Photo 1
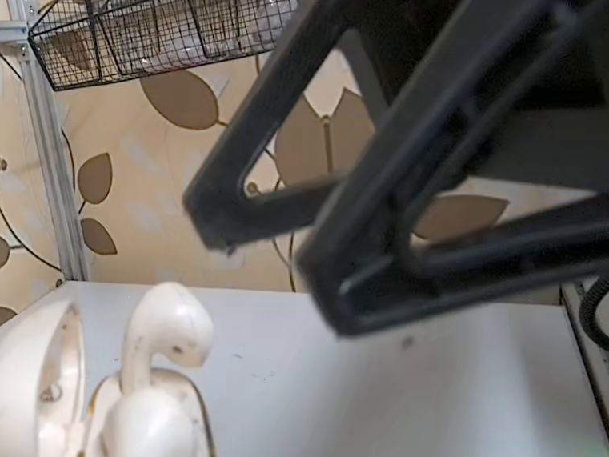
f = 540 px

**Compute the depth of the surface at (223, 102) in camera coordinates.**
about 78.6 cm

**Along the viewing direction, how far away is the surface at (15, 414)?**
about 6.8 cm

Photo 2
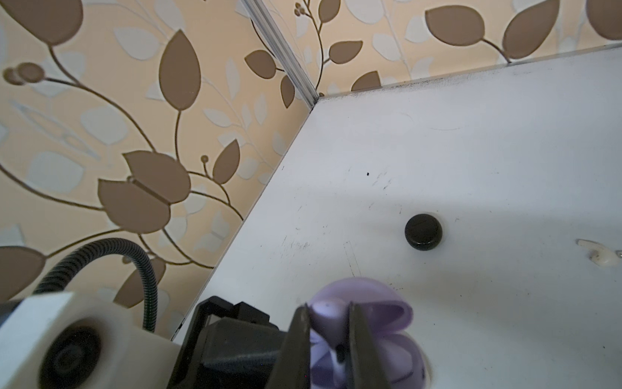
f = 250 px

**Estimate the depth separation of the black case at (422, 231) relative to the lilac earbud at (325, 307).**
about 24.7 cm

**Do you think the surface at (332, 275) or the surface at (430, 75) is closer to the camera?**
the surface at (332, 275)

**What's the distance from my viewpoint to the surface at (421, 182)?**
about 40.0 cm

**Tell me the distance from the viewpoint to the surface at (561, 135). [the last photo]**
about 31.8 cm

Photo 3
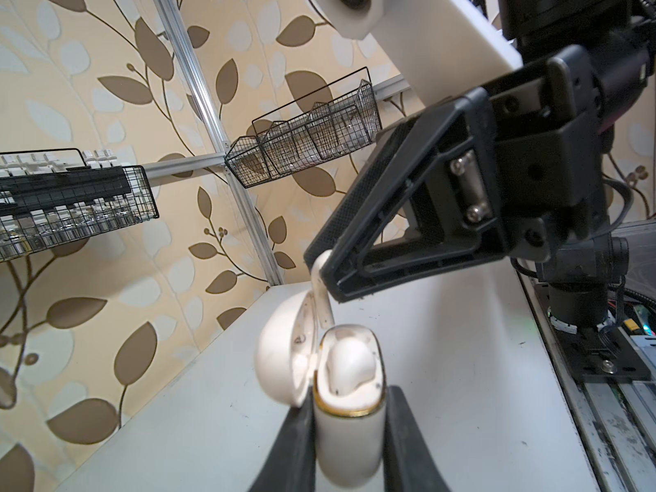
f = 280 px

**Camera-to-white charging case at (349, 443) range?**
about 7.4 cm

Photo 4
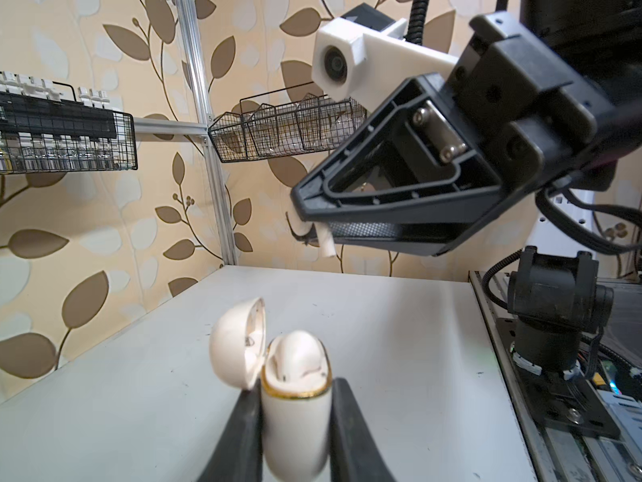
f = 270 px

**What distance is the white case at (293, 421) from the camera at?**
about 7.2 cm

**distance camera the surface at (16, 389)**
about 41.7 cm

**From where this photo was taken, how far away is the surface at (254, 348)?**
about 8.8 cm

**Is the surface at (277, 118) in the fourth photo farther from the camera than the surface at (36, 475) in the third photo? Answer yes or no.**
yes

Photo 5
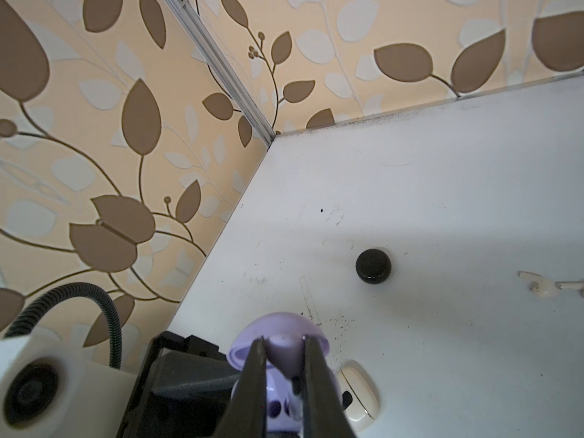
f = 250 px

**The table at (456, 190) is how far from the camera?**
about 37.7 cm

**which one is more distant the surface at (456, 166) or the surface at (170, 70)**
the surface at (170, 70)

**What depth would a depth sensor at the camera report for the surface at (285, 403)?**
about 10.3 cm

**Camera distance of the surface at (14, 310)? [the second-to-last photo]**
about 41.4 cm

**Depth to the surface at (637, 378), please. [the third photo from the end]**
about 26.6 cm

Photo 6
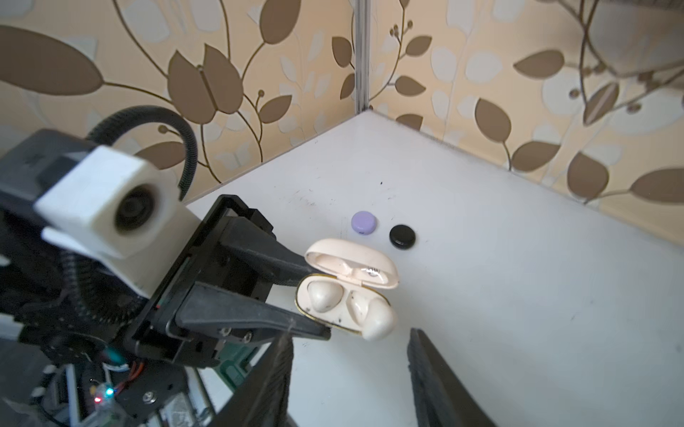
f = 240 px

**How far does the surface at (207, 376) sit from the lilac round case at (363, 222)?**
about 32.2 cm

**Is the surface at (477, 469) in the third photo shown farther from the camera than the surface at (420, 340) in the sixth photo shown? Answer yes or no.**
yes

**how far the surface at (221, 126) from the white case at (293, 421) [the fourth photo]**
about 83.4 cm

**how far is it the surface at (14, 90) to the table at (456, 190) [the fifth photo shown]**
about 71.9 cm

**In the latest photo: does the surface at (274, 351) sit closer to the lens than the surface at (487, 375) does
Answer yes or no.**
yes

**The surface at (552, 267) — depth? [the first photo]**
about 9.3 cm

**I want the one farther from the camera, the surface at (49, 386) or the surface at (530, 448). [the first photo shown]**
the surface at (530, 448)

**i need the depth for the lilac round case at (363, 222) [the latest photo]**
about 47.1 cm

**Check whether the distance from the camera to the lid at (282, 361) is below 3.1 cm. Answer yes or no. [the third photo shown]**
no

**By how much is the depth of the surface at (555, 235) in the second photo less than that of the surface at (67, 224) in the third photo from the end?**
21.6 cm

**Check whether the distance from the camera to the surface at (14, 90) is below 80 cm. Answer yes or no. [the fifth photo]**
yes

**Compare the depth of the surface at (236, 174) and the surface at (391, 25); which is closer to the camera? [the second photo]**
the surface at (391, 25)

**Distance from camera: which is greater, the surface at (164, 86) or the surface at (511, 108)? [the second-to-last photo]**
the surface at (164, 86)

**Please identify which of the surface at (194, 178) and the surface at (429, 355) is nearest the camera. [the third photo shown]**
the surface at (429, 355)

